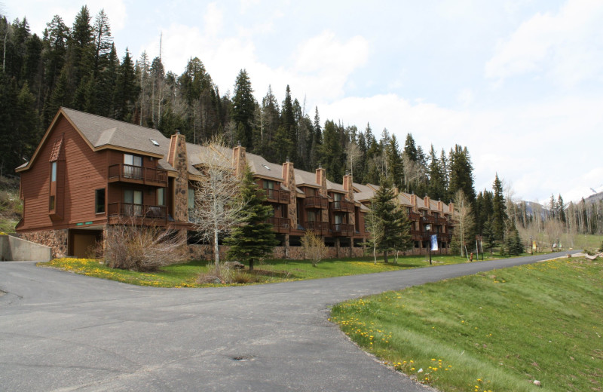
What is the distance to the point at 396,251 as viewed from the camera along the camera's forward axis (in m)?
49.5

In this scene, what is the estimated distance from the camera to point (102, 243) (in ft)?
102

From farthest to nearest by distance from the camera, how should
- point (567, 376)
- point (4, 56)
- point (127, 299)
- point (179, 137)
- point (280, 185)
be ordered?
point (4, 56)
point (280, 185)
point (179, 137)
point (127, 299)
point (567, 376)

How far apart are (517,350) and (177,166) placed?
3026 cm

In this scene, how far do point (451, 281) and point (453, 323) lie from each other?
30.2 feet

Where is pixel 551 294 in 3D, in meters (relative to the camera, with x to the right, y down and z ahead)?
(15.28, 6.02, 25.06)

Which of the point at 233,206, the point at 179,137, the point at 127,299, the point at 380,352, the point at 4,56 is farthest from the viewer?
the point at 4,56

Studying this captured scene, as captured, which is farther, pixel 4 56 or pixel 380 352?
pixel 4 56

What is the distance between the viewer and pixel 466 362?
356 inches

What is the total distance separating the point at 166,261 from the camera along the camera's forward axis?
27828 millimetres

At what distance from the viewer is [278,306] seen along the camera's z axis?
1350 centimetres

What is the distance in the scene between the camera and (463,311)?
1630 cm

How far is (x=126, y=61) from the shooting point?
7562 centimetres

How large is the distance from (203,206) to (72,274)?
10969 mm

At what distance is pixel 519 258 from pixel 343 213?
1017 inches

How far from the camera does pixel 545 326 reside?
17.9 meters

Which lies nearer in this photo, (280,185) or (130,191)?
(130,191)

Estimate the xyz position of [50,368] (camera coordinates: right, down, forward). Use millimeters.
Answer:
(-4120, 2832, 6738)

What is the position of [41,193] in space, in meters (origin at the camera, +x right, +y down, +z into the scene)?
(-22.91, -0.23, 36.06)

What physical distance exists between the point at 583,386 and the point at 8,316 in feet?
54.6

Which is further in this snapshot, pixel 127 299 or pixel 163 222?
pixel 163 222

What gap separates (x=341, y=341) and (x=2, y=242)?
3502 cm

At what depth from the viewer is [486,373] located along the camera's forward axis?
8289 mm
